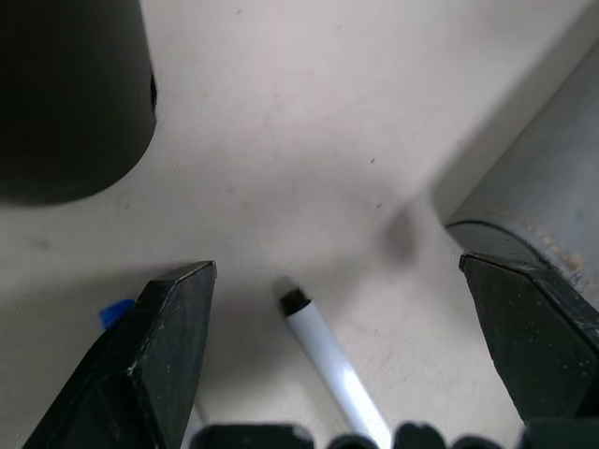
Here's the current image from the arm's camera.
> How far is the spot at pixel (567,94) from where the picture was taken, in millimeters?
130
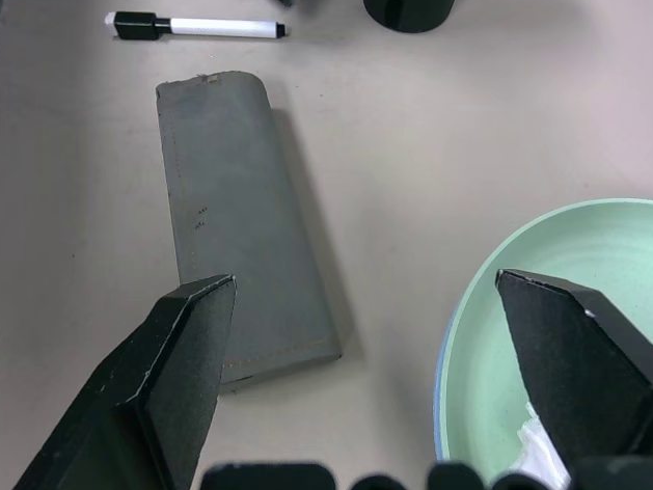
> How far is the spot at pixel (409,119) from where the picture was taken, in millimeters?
193
